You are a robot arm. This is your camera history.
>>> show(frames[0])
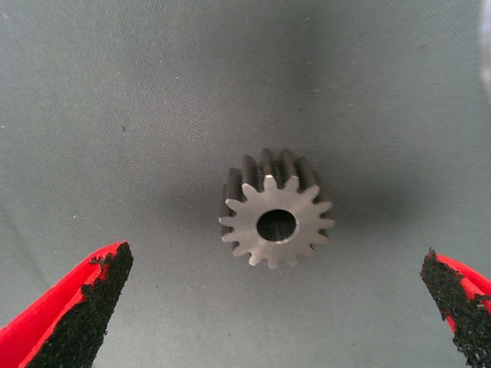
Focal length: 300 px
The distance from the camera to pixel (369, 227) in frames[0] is 147mm.
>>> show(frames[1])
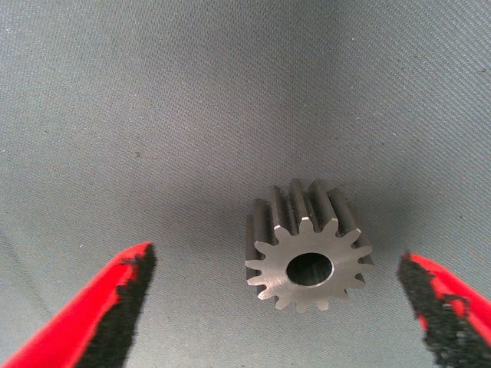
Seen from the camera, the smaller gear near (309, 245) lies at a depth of 95mm.
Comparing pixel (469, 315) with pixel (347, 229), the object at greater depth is pixel (347, 229).
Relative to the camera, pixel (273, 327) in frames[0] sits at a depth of 184mm.
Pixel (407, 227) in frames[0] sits 147mm from the camera.
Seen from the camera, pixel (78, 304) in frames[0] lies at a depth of 68mm.
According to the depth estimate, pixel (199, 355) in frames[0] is 198mm from the camera.
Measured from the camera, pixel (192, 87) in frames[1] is 95mm away.
